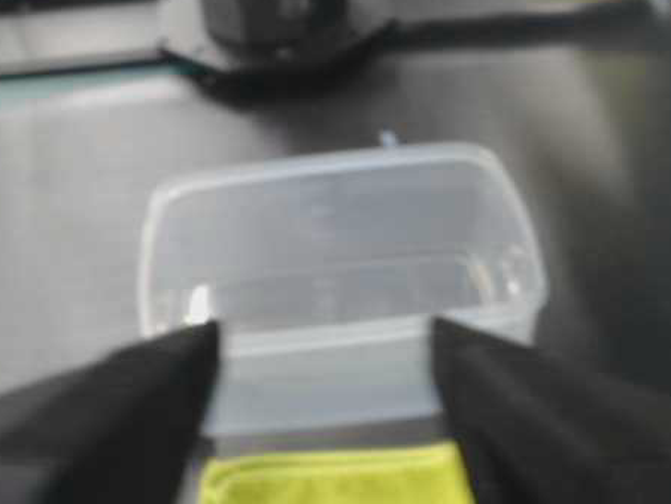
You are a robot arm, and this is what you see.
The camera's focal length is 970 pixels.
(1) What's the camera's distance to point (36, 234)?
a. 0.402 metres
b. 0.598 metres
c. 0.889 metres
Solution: b
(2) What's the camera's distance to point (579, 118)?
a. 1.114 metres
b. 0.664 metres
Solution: b
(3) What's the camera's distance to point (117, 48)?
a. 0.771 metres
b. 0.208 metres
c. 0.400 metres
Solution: a
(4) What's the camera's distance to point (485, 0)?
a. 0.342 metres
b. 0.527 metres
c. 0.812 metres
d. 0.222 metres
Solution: c
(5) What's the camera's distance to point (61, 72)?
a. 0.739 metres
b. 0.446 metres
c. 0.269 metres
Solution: a
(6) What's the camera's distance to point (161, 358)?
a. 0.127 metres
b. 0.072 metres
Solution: a
